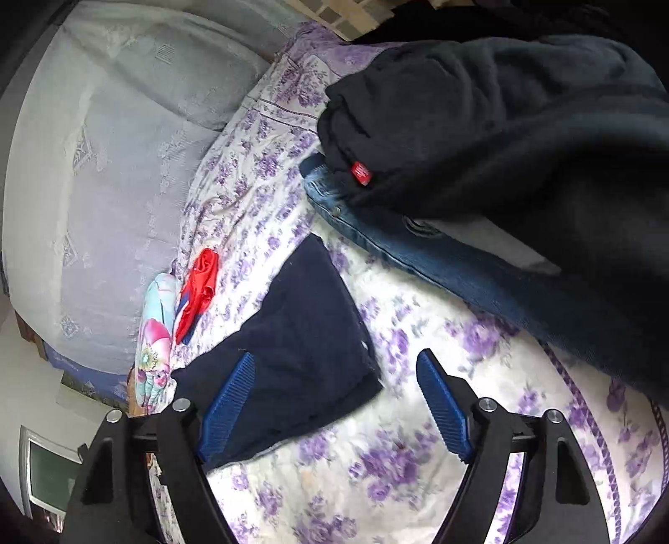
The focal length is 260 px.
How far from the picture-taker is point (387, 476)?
121 mm

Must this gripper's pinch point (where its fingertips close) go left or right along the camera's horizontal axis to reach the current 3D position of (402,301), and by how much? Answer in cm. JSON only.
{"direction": "right", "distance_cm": 4.5}

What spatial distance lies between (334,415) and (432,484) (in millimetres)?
89

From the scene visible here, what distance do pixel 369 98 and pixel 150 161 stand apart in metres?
0.71

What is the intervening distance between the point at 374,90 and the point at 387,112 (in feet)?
0.16

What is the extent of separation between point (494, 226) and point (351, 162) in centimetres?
12.9

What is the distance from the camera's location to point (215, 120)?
0.57 metres

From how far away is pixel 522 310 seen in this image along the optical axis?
98 millimetres

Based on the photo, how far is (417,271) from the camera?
0.503 ft

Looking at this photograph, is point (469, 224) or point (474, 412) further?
point (469, 224)

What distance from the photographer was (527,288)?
9.8 centimetres

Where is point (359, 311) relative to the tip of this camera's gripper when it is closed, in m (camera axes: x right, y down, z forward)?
(0.018, -0.016, 0.068)

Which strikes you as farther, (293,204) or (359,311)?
(293,204)

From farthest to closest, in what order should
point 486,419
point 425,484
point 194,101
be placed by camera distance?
point 194,101 > point 425,484 > point 486,419

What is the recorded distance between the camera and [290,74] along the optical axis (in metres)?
0.42

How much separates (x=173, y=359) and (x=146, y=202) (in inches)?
20.55

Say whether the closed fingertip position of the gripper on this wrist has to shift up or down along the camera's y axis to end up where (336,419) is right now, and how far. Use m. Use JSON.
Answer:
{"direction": "down", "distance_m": 0.062}

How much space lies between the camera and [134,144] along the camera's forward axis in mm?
488

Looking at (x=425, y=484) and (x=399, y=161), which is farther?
(x=399, y=161)

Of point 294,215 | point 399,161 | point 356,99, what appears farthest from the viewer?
point 294,215

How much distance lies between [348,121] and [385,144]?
7.6 centimetres

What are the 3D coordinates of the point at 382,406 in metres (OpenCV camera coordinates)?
(0.030, 0.078, 0.150)

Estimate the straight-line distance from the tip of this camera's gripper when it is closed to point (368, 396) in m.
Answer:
0.05

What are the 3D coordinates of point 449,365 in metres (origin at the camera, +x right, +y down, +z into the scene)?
(0.064, 0.045, 0.127)

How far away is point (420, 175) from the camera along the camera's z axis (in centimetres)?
12.4

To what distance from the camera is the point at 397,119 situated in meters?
0.17

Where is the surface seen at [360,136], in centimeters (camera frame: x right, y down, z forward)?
(2.2, -12.9, 19.8)
